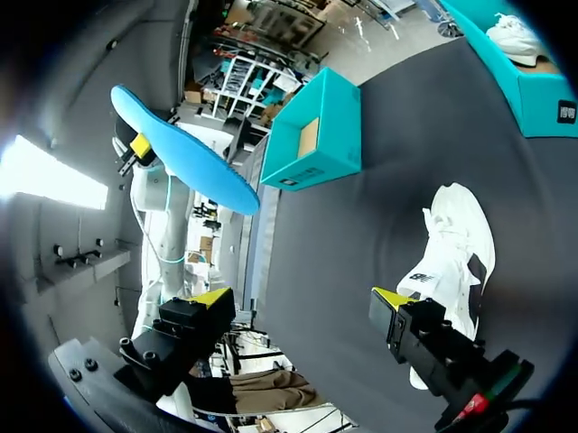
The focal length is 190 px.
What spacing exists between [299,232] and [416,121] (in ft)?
1.655

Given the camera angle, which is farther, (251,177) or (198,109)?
(198,109)

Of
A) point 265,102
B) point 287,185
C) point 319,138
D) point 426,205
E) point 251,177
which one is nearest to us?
point 426,205

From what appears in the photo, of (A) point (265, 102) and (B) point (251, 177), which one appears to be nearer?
(B) point (251, 177)

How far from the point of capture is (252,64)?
2.271 metres

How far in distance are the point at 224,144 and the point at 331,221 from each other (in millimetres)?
4631

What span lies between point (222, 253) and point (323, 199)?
197.1 cm

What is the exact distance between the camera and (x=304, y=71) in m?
2.447

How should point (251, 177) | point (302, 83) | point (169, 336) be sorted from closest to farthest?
point (169, 336), point (251, 177), point (302, 83)

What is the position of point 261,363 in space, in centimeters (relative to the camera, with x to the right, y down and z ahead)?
(-70.8, 241.4, 251.1)

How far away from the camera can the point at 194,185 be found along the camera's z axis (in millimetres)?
187

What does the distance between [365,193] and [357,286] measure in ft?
0.715

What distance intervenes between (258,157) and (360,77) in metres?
1.547

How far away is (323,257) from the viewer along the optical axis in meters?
0.529

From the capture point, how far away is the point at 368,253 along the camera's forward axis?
0.397 meters

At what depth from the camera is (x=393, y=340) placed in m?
0.072

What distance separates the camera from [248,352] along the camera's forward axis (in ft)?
10.223

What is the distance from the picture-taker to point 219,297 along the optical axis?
0.294ft

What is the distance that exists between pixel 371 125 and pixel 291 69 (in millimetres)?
3154

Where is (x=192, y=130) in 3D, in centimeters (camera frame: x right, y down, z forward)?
(-280.0, -233.2, 382.0)

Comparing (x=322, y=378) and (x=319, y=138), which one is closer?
(x=319, y=138)

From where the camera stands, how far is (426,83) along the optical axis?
28.0cm

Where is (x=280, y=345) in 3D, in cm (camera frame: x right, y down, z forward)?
(-9.3, 50.7, 65.5)
